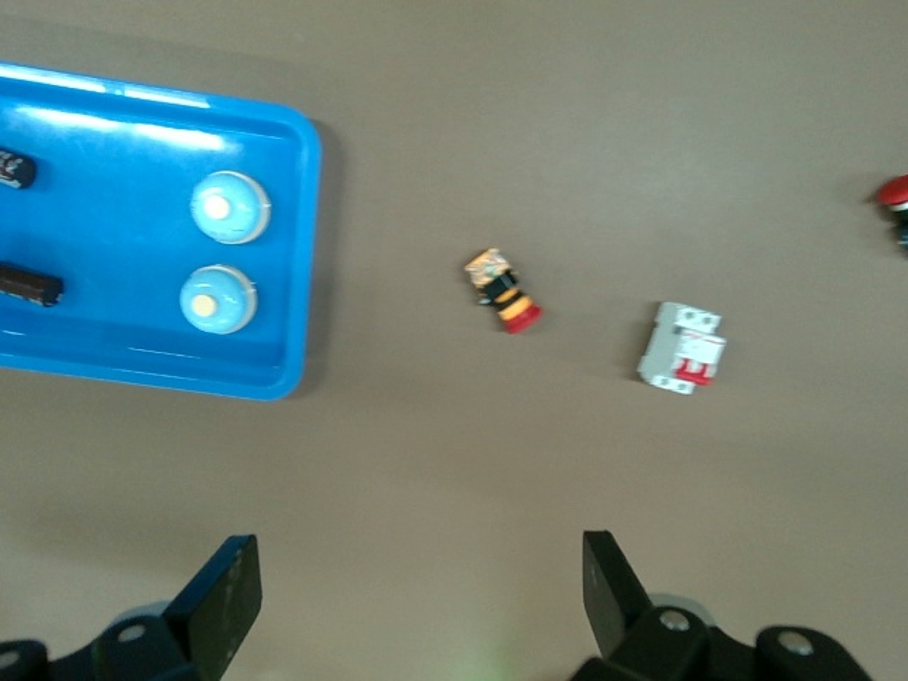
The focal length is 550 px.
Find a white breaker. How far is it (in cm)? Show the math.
Position in the image: (678, 362)
Endpoints: (669, 390), (698, 310)
Apparent size = √((698 - 669)² + (390 - 310)²) = 85 px
Actual size ≈ 7.6 cm
Distance = focal length · actual size / apparent size = 550 · 7.6 / 85 = 49.2 cm
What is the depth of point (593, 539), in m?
0.14
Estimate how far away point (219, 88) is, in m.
0.48
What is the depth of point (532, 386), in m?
0.55
